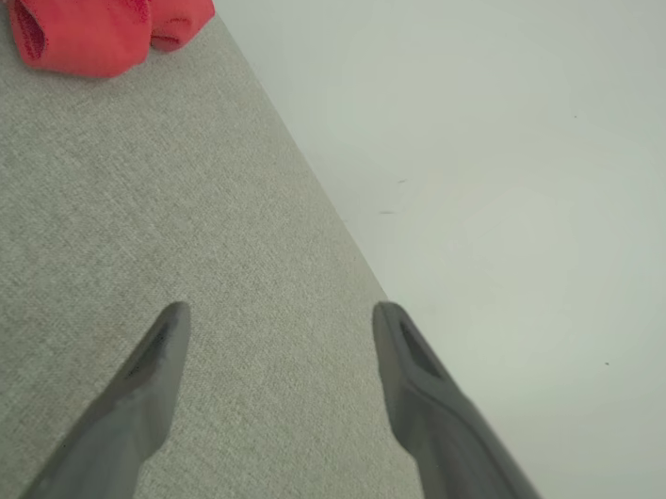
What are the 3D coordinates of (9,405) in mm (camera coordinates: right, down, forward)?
(-84, 41, 109)

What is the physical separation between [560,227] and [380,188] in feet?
0.72

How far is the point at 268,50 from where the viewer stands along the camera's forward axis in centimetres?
50.2

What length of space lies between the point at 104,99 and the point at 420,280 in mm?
527

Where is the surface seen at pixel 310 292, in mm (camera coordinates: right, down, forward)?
(-14, 26, 273)

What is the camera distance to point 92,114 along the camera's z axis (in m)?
0.17

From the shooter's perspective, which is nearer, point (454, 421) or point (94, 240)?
point (454, 421)

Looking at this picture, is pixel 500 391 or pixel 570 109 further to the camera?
pixel 500 391

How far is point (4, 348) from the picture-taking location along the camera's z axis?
11.2 cm

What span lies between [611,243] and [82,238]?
0.62 metres

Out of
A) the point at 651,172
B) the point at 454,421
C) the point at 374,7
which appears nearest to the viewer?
the point at 454,421

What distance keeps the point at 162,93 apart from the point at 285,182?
0.11m

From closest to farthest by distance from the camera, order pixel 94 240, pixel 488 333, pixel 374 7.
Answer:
pixel 94 240 → pixel 374 7 → pixel 488 333

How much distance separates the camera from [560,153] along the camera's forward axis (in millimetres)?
543

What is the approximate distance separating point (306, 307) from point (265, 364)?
6.0 centimetres

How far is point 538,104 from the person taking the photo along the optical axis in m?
0.52

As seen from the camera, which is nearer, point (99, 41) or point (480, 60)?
point (99, 41)

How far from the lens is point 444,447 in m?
0.07

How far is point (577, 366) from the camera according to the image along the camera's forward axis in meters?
0.71

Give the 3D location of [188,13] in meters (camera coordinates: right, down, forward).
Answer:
(-0.066, -0.108, 0.207)

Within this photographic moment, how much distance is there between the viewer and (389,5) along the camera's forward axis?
0.47 meters

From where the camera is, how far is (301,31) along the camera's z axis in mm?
490

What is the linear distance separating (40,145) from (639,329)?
2.434 ft
